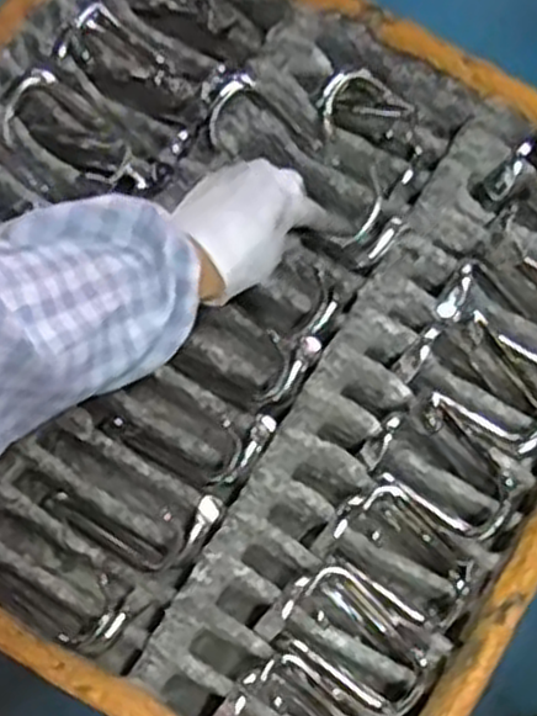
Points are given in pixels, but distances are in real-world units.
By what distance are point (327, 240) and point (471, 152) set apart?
13.3 cm

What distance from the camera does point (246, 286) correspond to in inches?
24.81

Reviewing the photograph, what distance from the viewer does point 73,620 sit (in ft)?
2.01

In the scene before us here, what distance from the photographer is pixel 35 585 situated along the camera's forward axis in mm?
602

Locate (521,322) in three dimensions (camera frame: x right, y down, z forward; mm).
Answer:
(190, -23, 697)

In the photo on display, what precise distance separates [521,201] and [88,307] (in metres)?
0.39

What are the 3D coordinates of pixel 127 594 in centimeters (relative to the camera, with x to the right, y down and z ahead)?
(-9.9, 16.5, 60.9)

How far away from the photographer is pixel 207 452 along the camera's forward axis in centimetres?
64.5

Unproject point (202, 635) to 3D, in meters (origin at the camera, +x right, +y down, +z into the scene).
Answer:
(-0.047, 0.198, 0.618)

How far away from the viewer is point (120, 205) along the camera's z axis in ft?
1.82

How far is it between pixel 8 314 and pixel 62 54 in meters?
0.38

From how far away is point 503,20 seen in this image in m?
1.78

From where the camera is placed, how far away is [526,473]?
65.2 cm

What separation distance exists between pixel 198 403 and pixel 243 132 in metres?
0.22

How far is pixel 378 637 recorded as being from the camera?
61.8 centimetres

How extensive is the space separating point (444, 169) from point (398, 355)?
14.9cm

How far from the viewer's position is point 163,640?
561 millimetres
